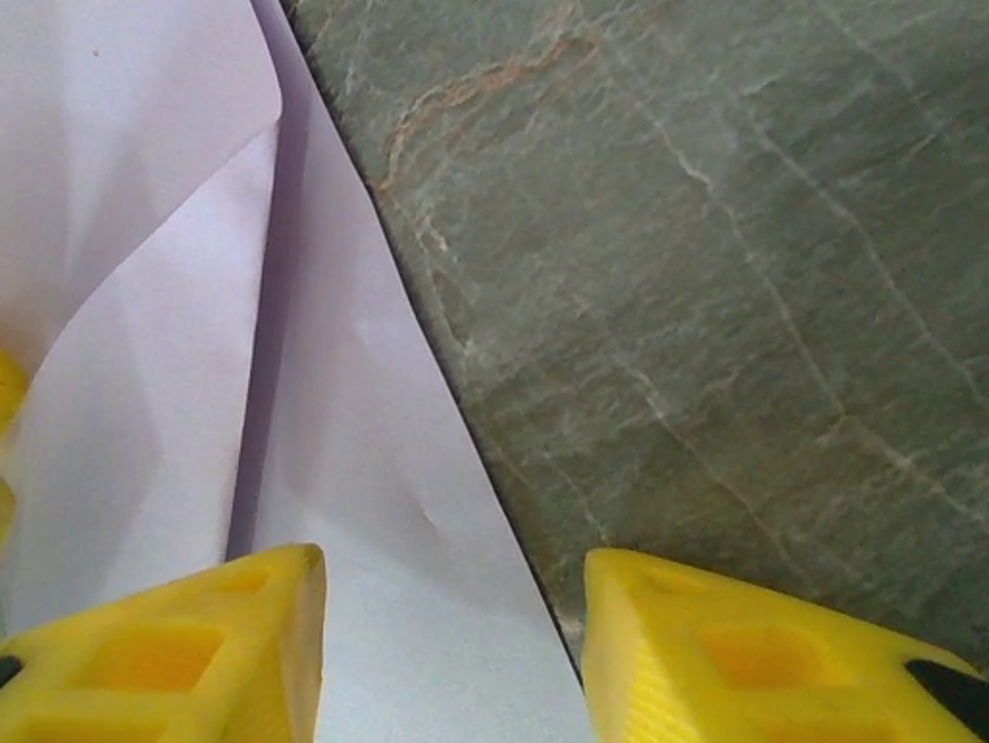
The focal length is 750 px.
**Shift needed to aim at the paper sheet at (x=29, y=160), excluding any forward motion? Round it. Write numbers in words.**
left seven centimetres, then up four centimetres

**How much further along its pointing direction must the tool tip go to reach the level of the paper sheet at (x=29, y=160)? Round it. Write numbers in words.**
five centimetres

